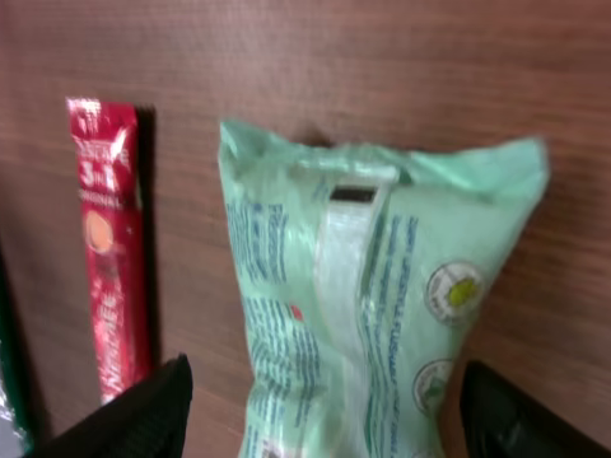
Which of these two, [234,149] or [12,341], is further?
[12,341]

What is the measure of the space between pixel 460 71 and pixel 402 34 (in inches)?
0.72

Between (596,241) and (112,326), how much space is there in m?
0.175

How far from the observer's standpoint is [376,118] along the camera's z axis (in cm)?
11.5

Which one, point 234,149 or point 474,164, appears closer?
point 474,164

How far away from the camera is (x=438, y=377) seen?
88 mm

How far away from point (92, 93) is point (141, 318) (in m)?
0.093

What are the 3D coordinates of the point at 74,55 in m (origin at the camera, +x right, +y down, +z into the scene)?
(-0.091, -0.069, 0.166)

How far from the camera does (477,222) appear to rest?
8.0 centimetres

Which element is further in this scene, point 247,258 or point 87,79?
point 87,79

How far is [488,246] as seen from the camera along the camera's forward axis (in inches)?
3.16

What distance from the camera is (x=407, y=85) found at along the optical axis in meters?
0.109

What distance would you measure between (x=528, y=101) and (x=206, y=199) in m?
0.106

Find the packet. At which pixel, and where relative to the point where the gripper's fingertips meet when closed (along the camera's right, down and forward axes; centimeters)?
[355, 256], offset (0.6, -2.9, -0.7)

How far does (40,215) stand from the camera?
7.93 inches

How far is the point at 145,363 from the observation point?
7.16 inches

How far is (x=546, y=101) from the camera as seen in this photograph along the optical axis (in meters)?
0.095

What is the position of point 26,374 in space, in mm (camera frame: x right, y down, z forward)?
(-160, 83, 243)
